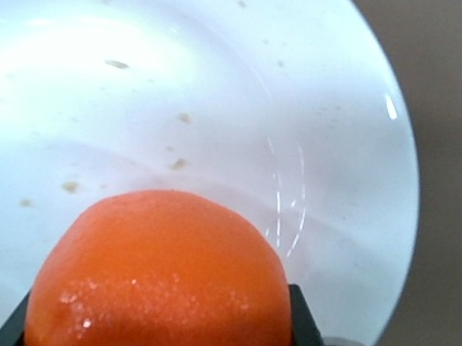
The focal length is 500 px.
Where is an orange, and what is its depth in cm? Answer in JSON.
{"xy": [157, 319], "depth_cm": 10.6}
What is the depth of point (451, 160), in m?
0.186
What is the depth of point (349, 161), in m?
0.173
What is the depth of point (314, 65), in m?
0.162
